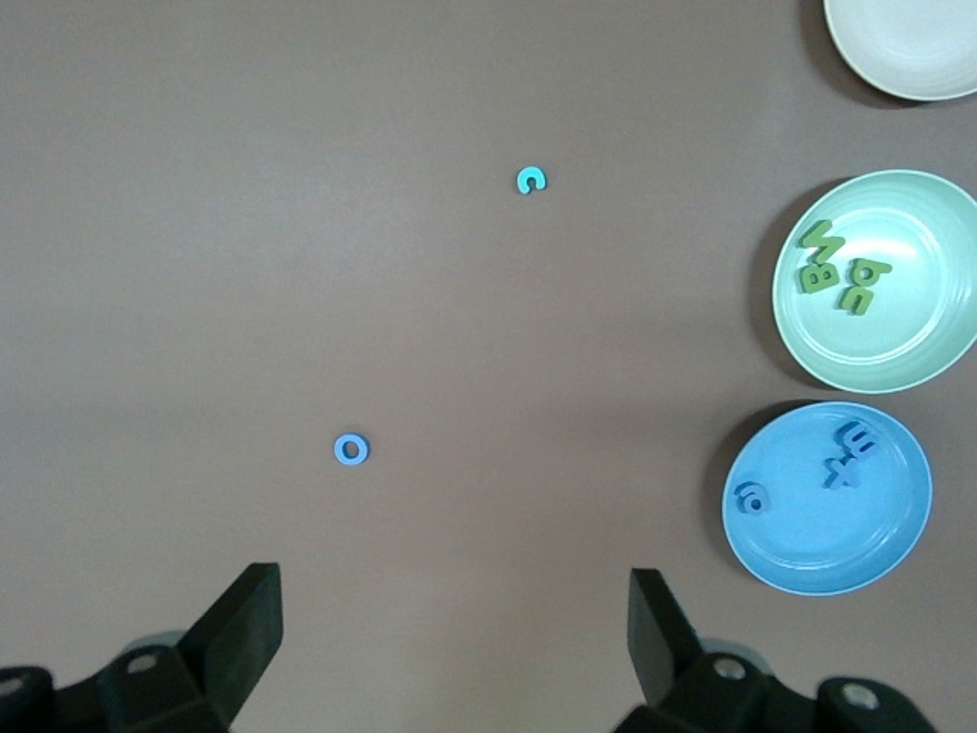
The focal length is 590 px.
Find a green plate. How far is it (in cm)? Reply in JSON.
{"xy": [877, 266], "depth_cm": 53.6}
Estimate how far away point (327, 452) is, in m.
0.593
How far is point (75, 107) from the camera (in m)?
0.539
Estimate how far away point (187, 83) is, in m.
0.532
